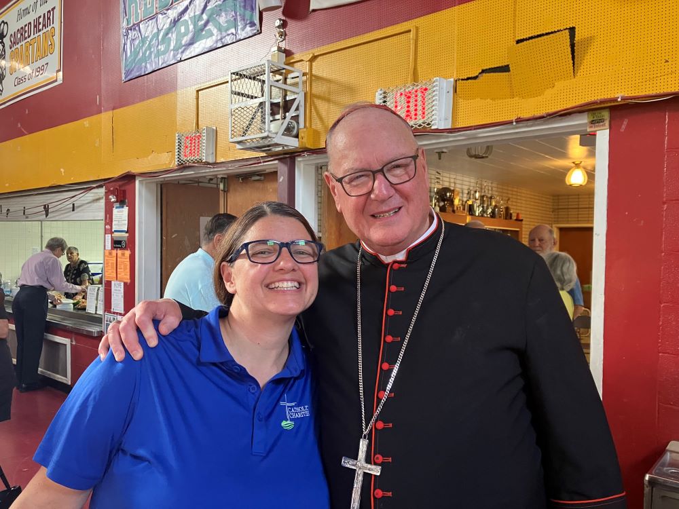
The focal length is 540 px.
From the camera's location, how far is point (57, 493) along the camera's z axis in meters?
1.32

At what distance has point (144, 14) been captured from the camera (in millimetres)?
5016

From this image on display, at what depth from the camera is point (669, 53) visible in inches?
89.1

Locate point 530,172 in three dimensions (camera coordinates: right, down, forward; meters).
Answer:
(2.62, -1.13, 7.37)

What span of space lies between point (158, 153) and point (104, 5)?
6.25 ft

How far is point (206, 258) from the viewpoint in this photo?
370 cm

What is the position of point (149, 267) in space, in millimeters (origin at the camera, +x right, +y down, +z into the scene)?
(-1883, 124, 5309)

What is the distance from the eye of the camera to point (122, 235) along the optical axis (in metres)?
5.47

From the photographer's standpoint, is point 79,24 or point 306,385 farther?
point 79,24

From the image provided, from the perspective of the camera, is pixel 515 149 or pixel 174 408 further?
pixel 515 149

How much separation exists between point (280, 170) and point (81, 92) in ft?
10.9

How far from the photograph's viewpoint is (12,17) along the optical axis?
23.6 feet

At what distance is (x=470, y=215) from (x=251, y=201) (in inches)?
150

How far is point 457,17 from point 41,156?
18.4 feet

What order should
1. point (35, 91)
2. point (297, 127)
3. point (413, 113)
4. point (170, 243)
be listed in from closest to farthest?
point (413, 113) < point (297, 127) < point (170, 243) < point (35, 91)

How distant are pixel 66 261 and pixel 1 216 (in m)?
1.08

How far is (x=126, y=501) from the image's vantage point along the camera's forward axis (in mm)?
1326

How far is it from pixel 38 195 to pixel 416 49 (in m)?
5.71

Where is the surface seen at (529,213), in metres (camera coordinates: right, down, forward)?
(3.51, -0.76, 9.89)

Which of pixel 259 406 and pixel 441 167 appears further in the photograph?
pixel 441 167

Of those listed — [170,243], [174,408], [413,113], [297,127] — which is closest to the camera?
[174,408]

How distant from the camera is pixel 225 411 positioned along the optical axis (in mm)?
1399

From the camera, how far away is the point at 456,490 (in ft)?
4.52
